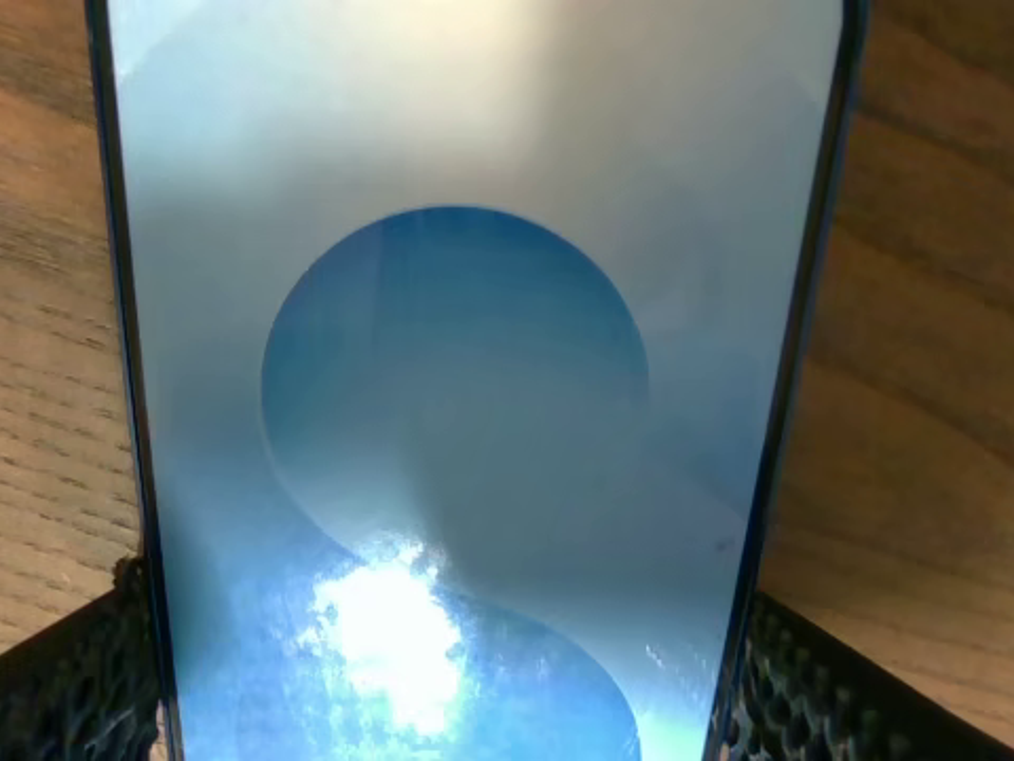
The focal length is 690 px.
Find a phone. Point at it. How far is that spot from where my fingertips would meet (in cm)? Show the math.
Where the fingertips would meet: pixel (442, 624), depth ≈ 9.5 cm
Phone: pixel (470, 203), depth ≈ 7.1 cm
Forward = object depth - fingertip depth = 7.1 - 9.5 = -2.4 cm
Right of the fingertips ≈ 0.3 cm
Down from the fingertips ≈ -5.2 cm
Straight-line distance = √(forward² + right² + down²) = √((-2.4)² + 0.3² + (-5.2)²) = 5.7 cm
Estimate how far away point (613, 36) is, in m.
0.07
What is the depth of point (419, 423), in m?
0.08
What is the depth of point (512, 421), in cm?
7.8
